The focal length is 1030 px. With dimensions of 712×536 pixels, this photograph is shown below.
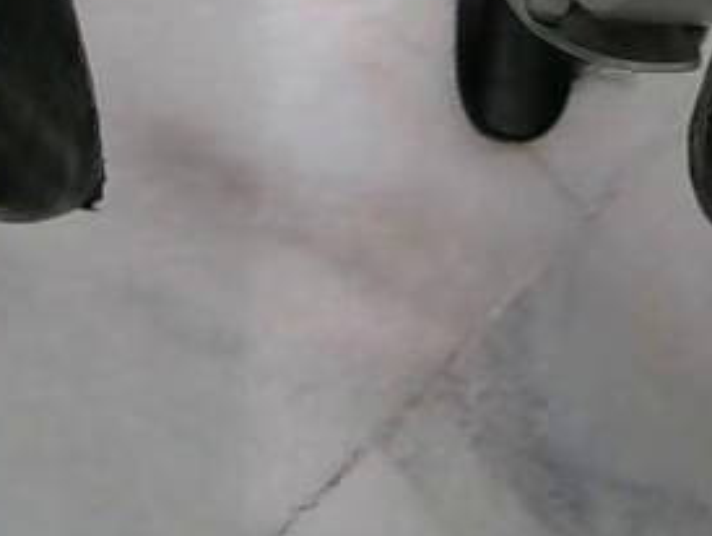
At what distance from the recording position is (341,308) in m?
0.619

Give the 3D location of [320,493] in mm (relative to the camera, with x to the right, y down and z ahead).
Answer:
(-21, 134, 617)

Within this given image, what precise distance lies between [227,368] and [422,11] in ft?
0.794

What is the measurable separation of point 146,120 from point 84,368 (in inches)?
6.04

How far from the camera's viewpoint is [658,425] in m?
0.606

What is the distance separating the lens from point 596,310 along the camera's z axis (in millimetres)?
610

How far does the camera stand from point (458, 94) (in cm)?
61.4

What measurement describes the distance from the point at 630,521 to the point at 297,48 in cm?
34.3

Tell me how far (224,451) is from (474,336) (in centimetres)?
16.4

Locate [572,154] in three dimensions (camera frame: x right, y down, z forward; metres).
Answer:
(0.129, -0.067, 0.612)

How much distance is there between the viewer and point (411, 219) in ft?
2.025

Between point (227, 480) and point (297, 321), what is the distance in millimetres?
104

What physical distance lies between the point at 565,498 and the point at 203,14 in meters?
0.360

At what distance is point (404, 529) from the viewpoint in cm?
61.4

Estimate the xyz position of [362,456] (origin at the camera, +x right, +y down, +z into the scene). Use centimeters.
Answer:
(0.4, 11.2, 61.6)

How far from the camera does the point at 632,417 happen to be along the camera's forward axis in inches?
23.89

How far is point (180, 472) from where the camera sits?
24.54 inches

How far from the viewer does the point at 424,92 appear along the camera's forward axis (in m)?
0.618
